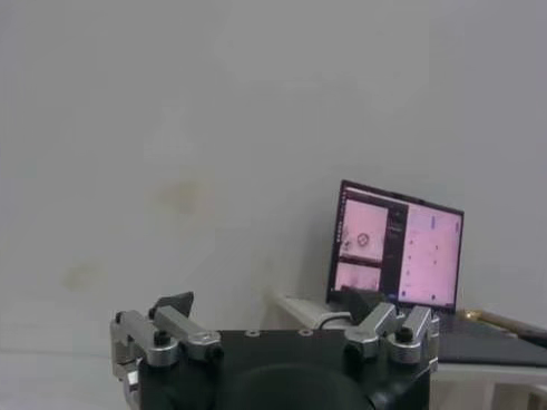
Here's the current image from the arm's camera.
Query: Is the laptop at column 396, row 251 more distant from the camera than 2000 mm? True or false?
Result: False.
Query: Compute the depth of pixel column 423, row 155 in camera coordinates. Report lengths in mm.
Result: 926 mm.
Query: Camera-to-pixel column 10, row 124 range (mm)?
Result: 607 mm.
Query: Under 1400 mm from the camera, pixel column 1, row 109? True or false?
Result: True.
Query: What distance is pixel column 276, row 311 from the camera at (mm)?
Result: 789 mm.
